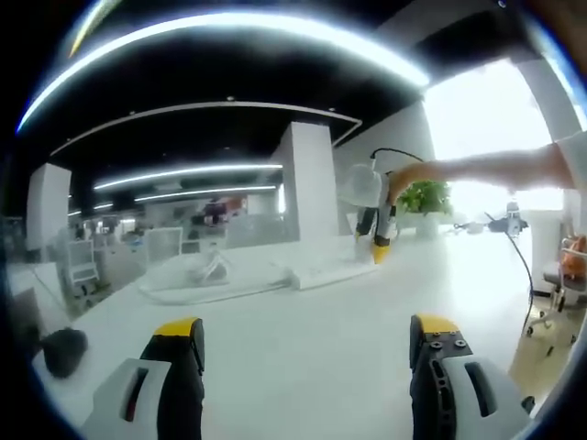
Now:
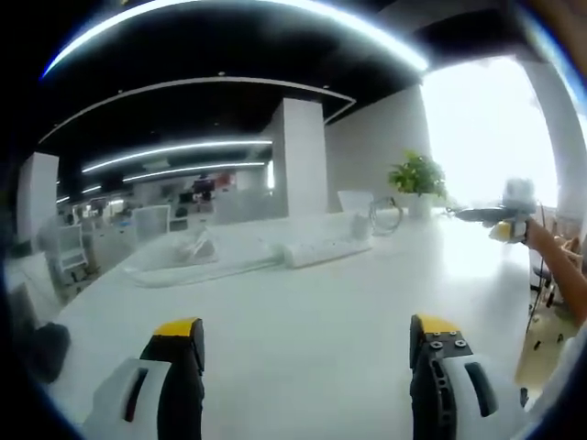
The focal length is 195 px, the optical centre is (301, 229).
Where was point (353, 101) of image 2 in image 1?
[359, 122]
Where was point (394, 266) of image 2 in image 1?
[399, 285]
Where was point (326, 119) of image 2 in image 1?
[333, 142]
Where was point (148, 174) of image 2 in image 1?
[160, 195]
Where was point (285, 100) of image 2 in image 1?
[293, 124]
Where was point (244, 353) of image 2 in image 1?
[252, 364]
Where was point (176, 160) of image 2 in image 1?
[188, 183]
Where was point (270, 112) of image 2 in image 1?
[278, 136]
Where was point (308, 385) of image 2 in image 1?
[310, 392]
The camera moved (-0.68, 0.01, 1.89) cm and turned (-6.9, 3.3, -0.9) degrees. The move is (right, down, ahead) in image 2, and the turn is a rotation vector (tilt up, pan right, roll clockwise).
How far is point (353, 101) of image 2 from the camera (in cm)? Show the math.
Same point in image 1: (359, 122)
Lens distortion: too large to triangulate
Estimated depth ≈ 263.9 cm
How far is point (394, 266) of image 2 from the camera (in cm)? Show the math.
Same point in image 1: (399, 285)
Lens distortion: too large to triangulate
Estimated depth ≈ 29.8 cm
